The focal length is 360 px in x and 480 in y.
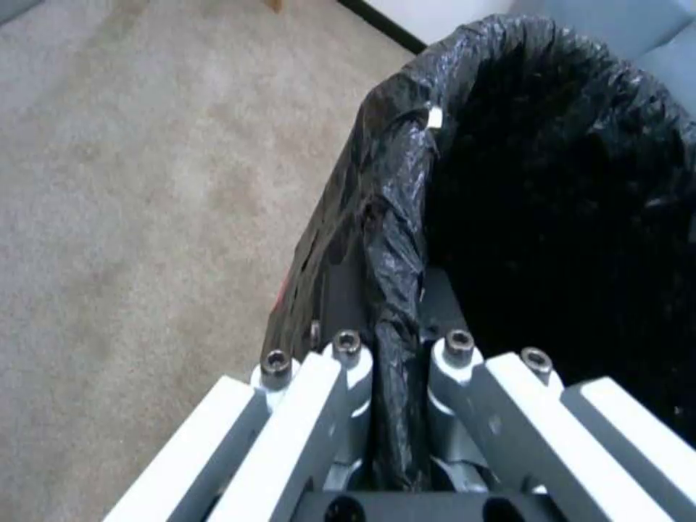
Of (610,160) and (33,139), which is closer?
(610,160)

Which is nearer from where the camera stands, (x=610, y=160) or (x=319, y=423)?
(x=319, y=423)

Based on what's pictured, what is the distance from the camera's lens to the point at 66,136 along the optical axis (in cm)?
52.6

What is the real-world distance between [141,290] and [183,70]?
421mm

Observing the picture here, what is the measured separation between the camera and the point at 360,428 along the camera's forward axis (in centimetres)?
8.8

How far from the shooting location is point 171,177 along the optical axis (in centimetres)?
58.5

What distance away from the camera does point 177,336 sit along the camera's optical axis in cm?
46.5

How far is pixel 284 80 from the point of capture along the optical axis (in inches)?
35.38

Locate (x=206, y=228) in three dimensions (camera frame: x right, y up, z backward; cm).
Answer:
(-22.9, 3.8, -56.9)

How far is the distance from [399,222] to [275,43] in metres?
0.995

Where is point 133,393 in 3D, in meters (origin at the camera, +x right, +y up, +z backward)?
(-0.251, -0.117, -0.409)

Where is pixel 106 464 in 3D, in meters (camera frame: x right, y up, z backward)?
(-0.254, -0.161, -0.367)

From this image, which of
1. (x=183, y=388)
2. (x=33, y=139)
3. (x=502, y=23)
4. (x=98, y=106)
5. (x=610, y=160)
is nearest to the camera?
(x=502, y=23)

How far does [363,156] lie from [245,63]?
2.744 feet

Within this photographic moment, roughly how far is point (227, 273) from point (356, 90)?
2.249 feet

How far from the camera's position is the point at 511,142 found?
0.627ft

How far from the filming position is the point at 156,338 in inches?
17.77

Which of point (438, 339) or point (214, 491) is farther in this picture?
point (438, 339)

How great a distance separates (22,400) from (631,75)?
54.0cm

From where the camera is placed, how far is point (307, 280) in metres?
0.142

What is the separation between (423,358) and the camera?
9.4 cm

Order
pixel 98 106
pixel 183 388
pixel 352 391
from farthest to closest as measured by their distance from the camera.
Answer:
1. pixel 98 106
2. pixel 183 388
3. pixel 352 391

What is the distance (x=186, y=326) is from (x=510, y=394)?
1.576 ft
